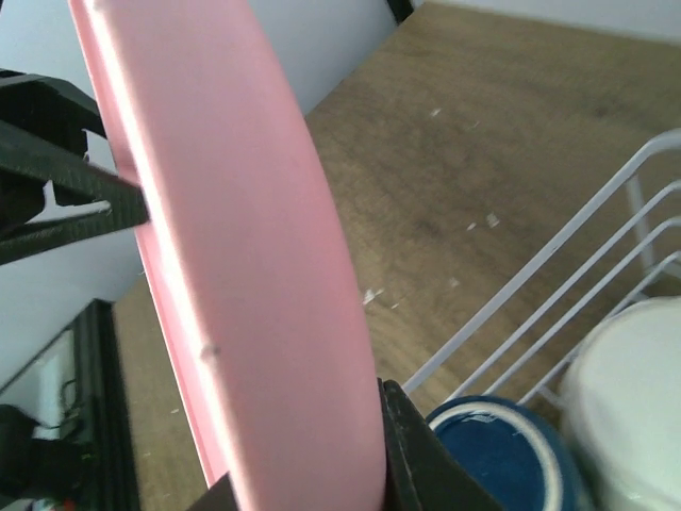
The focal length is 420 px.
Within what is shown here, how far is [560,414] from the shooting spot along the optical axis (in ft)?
0.93

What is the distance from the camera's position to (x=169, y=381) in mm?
514

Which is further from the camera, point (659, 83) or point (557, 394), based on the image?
point (659, 83)

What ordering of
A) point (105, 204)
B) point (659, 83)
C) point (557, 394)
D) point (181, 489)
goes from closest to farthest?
point (105, 204), point (557, 394), point (659, 83), point (181, 489)

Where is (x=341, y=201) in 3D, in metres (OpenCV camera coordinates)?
(0.003, -0.066, 0.513)

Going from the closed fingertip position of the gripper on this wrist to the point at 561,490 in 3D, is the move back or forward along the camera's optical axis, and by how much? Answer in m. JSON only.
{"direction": "forward", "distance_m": 0.086}

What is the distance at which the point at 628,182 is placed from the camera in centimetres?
33.6

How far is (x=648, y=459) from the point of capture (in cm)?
20.2

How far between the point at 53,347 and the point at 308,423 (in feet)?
2.74

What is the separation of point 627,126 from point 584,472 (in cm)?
29.9

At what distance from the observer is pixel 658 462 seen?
199 millimetres

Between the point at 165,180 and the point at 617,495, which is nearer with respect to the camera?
the point at 165,180

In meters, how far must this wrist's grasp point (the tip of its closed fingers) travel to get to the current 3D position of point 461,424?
0.15

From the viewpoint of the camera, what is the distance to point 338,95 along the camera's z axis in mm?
638

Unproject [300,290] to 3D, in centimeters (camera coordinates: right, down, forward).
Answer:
(-0.5, 0.5, 5.7)

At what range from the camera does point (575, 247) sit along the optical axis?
1.104ft

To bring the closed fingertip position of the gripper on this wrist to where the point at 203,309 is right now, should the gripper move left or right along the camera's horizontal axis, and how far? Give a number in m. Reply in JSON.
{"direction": "left", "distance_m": 0.017}

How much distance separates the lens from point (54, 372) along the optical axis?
2.204 ft

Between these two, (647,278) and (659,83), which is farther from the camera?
(659,83)

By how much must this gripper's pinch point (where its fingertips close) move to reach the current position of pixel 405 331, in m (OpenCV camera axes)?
(0.060, 0.035, 0.283)

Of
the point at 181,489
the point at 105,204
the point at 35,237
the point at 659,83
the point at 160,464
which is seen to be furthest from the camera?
the point at 160,464

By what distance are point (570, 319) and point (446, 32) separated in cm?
44.7

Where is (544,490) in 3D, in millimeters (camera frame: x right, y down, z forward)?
(92, 105, 184)

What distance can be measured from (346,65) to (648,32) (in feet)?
1.46

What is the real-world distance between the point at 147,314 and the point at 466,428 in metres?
0.53

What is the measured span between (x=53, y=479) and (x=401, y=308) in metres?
0.44

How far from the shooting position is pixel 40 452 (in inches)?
18.02
